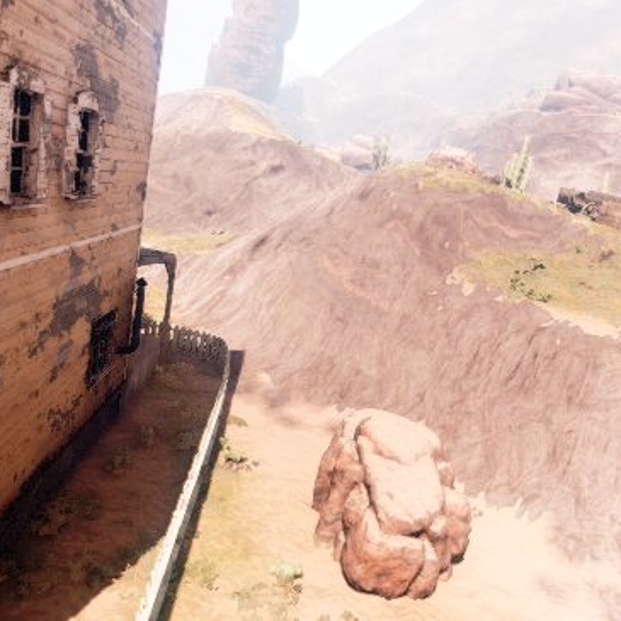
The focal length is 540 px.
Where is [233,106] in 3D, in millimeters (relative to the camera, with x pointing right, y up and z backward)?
(-7584, 20796, -57009)

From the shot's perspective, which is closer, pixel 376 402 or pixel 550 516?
pixel 550 516

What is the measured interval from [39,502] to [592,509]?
1188cm

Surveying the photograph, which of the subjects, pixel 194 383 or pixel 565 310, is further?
pixel 194 383

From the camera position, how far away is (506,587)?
10.3 m

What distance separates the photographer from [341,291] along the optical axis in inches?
779

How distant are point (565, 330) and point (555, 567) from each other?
6302mm

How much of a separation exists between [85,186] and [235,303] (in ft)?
43.6

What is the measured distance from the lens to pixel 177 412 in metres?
15.3

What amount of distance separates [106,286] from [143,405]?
484 cm

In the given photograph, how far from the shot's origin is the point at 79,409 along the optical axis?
11427 millimetres

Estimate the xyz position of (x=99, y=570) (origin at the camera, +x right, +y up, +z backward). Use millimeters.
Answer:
(-3419, -4274, -9162)

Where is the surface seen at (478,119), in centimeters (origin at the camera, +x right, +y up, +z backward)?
(2190, 2456, -6919)

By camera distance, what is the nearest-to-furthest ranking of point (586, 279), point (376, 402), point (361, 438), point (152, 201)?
point (361, 438) → point (376, 402) → point (586, 279) → point (152, 201)

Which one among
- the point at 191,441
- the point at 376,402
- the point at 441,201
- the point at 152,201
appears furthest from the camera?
the point at 152,201

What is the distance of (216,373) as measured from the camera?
61.1ft

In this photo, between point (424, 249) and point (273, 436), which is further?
point (424, 249)

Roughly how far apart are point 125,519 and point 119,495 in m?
0.78

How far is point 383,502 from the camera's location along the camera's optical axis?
9.99 metres

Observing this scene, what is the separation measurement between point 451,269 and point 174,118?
51178mm

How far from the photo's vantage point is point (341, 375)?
701 inches

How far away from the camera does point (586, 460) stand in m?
12.8

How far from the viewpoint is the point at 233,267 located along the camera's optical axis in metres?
25.9
